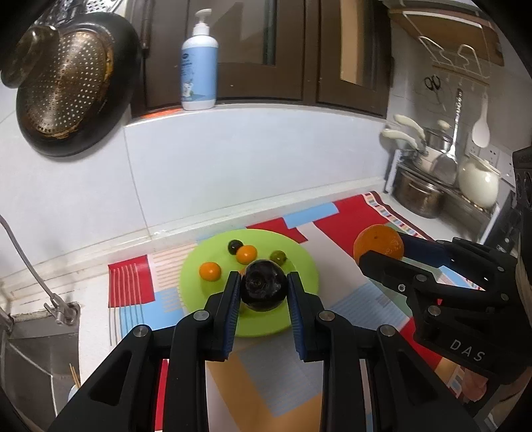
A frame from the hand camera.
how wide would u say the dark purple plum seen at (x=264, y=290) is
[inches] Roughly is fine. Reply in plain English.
A grasp on the dark purple plum seen at (x=264, y=290) requires a jaw opening of about 1 inch.

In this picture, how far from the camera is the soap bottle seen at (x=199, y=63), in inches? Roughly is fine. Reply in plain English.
From the lens, the soap bottle seen at (x=199, y=63) is about 9 inches away.

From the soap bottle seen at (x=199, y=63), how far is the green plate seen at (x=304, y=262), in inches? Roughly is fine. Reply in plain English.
The segment joining the soap bottle seen at (x=199, y=63) and the green plate seen at (x=304, y=262) has a length of 14 inches.

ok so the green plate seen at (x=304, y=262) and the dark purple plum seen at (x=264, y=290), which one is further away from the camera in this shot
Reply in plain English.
Of the green plate seen at (x=304, y=262) and the dark purple plum seen at (x=264, y=290), the one farther from the camera is the green plate.

